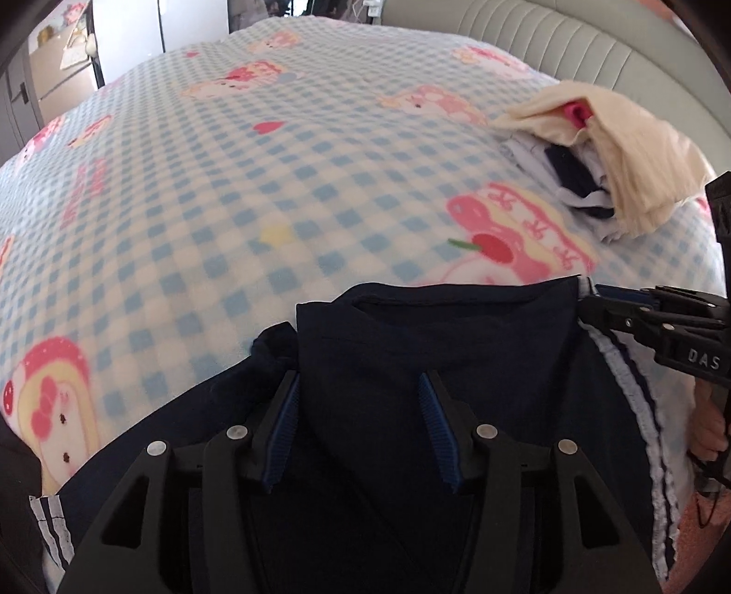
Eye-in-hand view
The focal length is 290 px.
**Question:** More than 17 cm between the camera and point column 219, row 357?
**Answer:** no

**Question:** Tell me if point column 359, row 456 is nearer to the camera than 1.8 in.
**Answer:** no

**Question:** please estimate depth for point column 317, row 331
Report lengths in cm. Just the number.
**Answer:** 12.3

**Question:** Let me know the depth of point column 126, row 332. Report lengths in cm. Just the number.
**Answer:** 11.8

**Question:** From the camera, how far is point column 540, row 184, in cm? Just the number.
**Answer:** 24.0

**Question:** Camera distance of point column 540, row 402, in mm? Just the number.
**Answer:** 116

